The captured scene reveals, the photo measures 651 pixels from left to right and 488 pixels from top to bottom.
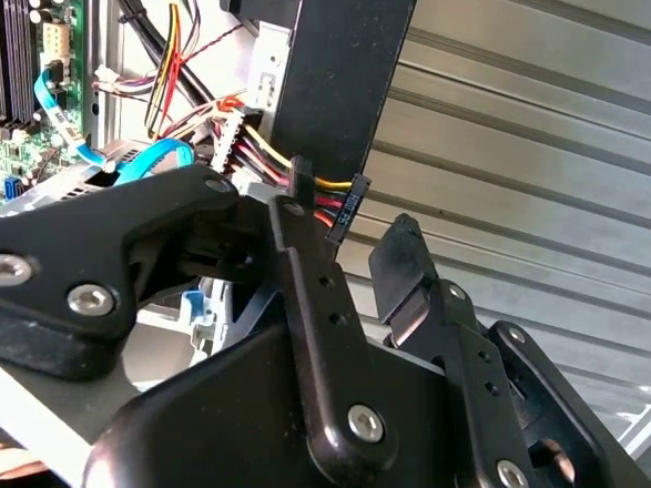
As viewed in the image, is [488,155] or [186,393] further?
[488,155]

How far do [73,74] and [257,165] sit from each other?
235 millimetres

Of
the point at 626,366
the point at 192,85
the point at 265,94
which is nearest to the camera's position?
the point at 265,94

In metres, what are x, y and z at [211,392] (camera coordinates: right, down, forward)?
(-0.017, 0.022, 0.064)

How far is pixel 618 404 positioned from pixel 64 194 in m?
0.545

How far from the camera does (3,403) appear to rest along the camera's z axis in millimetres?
59

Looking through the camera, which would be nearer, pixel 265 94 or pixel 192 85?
pixel 265 94

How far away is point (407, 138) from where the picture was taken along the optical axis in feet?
1.118

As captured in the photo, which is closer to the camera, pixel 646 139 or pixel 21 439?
pixel 21 439

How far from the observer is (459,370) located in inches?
3.58

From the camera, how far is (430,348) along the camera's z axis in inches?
4.23

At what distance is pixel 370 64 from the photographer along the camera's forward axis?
0.488 ft

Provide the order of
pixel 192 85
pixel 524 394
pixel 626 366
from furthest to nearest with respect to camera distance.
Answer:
pixel 626 366 > pixel 192 85 > pixel 524 394

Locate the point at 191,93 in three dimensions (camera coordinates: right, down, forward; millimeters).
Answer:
(-82, -91, 263)

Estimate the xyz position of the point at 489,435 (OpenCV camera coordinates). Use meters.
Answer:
(0.029, 0.033, 0.077)

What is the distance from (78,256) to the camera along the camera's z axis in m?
0.071

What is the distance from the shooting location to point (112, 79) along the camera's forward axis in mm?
303

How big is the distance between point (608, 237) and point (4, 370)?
425mm

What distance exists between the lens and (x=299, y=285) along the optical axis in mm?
87

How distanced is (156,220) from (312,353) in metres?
0.041

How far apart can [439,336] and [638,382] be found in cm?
46.5

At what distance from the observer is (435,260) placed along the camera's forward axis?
390mm
